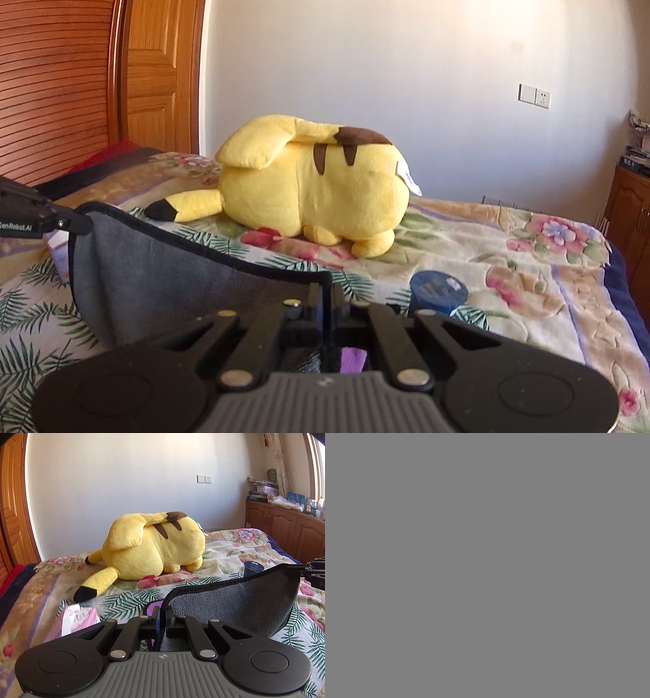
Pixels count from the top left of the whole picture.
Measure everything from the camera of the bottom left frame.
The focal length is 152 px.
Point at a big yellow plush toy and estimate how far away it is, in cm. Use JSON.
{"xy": [154, 549], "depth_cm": 49.7}
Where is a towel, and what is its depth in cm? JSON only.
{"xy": [240, 602], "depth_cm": 18.2}
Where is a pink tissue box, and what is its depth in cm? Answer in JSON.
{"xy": [77, 620], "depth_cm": 25.1}
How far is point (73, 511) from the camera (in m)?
1.207
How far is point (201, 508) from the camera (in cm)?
145.9
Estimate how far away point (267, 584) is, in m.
0.194
